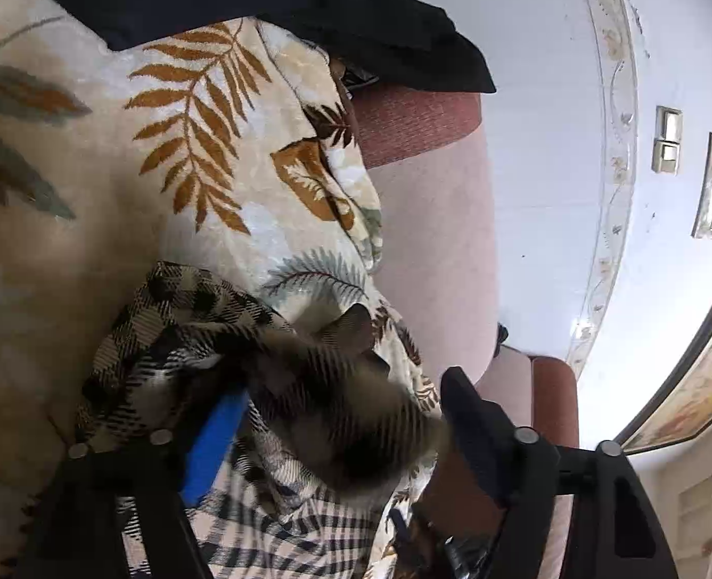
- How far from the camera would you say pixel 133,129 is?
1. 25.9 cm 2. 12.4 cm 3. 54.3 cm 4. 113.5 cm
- 2
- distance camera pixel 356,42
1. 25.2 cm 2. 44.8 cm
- 1
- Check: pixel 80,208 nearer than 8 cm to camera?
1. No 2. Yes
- 1
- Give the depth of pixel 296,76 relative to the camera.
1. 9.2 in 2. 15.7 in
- 1
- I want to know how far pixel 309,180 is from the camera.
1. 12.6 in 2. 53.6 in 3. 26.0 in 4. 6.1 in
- 1
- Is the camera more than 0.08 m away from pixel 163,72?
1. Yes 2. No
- 1
